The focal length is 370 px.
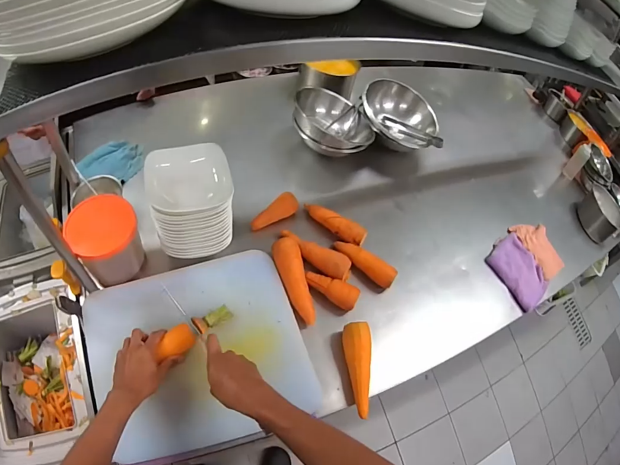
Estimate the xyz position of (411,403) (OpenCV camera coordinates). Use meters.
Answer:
(0.485, 0.720, 1.443)

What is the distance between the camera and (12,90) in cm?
27.6

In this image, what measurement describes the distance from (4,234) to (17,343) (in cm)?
37.3

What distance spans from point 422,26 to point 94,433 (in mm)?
731

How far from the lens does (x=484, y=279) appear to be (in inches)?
33.53

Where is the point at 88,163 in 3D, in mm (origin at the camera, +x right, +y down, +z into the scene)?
(-558, -196, 809)

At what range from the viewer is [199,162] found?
0.612 metres

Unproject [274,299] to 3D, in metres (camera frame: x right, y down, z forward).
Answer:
(-0.067, 0.129, 0.691)

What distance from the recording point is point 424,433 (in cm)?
139.8

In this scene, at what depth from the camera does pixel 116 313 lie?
1.928 ft

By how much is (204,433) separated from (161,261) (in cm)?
38.3

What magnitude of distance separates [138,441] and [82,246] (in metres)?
0.363

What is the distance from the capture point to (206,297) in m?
0.649

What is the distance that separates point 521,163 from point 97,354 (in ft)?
4.917

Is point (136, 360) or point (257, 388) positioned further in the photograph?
point (136, 360)

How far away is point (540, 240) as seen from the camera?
3.162 feet

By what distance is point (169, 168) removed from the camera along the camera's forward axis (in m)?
0.599

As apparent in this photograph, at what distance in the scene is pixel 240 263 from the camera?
0.717 metres

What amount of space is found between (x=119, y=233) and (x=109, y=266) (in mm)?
101
